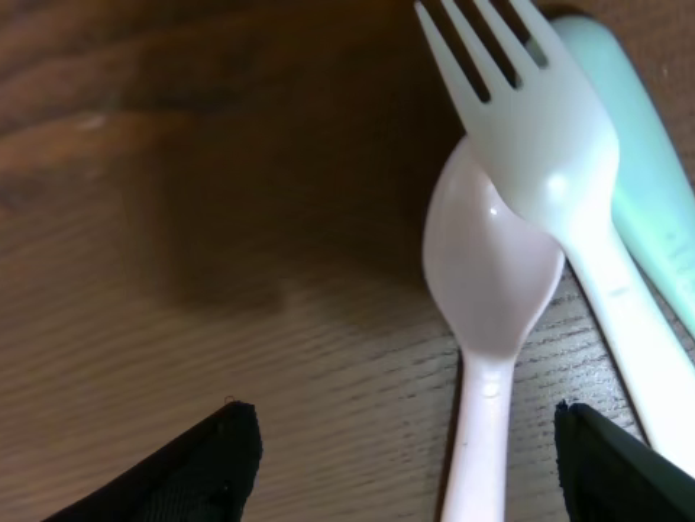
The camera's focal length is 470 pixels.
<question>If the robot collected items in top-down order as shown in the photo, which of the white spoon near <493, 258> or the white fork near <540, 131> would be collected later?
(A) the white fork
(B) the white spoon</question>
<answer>B</answer>
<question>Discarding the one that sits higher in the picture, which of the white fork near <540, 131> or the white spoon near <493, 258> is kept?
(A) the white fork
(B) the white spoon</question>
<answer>B</answer>
